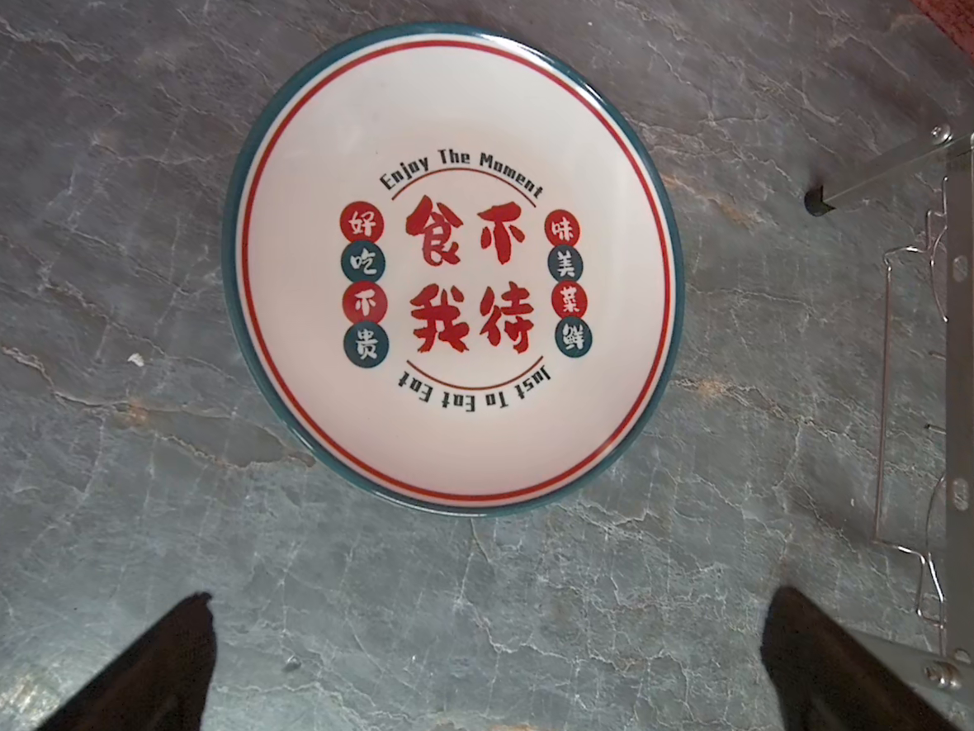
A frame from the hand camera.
the top plate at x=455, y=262 left-right relation to gripper - Left
camera-to-top plate distance - 0.251 meters
